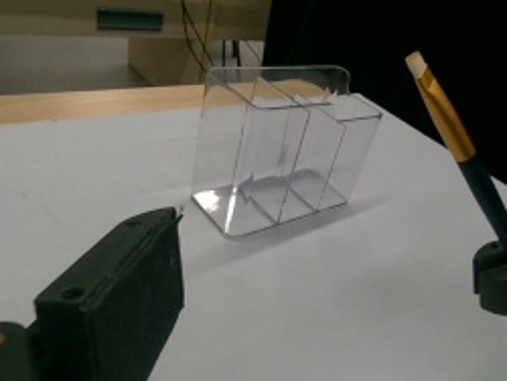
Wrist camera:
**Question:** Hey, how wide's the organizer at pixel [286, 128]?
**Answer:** 5.1 in

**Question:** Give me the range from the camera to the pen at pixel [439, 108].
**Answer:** 5.4 in

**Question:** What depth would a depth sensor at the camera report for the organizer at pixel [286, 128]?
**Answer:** 10.7 in

